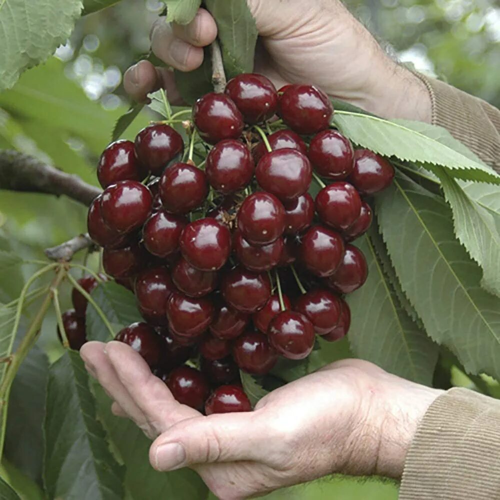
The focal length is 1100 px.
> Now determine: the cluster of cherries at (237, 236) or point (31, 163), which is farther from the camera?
Point (31, 163).
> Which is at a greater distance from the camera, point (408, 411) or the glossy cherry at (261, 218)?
Point (408, 411).
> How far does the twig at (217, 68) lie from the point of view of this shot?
Roughly 55.2 cm.
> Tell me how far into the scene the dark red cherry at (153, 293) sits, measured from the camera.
Roughly 53.0 cm.
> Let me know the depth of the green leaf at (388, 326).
Roughly 60.4 cm.
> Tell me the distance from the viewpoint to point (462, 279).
Roughly 57.9 cm.
